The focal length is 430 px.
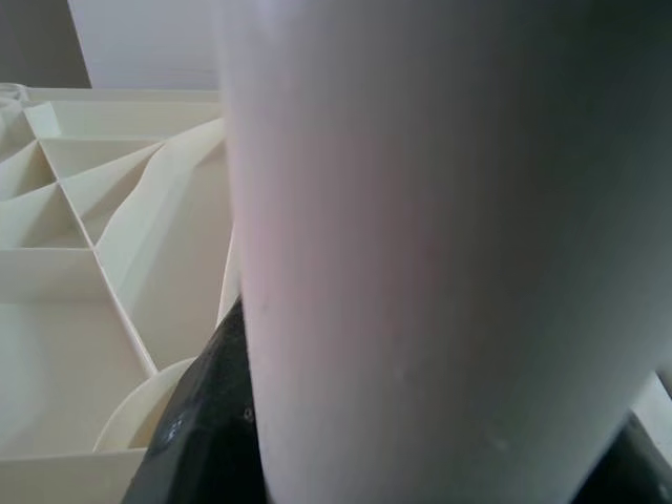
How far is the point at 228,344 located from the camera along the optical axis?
65 millimetres

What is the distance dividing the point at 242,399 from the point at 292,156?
0.119ft

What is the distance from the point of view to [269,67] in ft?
0.20

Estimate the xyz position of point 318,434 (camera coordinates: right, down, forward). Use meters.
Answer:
(-0.002, 0.023, 0.052)

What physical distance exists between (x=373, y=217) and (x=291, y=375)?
0.02 meters

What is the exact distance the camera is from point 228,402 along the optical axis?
0.198ft

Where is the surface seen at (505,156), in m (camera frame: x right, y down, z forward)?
(0.015, -0.008, 0.038)

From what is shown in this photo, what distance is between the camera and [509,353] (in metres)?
0.05

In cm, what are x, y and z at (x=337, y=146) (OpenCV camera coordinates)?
(0.0, -1.0, 4.1)

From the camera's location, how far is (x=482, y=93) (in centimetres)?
3.7

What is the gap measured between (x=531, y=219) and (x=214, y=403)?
0.156ft

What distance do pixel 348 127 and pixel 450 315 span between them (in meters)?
0.02

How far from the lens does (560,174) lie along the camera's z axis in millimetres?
37

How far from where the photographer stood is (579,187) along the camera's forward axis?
0.04 m

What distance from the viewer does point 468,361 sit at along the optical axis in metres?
0.05

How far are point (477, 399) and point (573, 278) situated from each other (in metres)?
0.02

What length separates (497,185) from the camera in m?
0.04
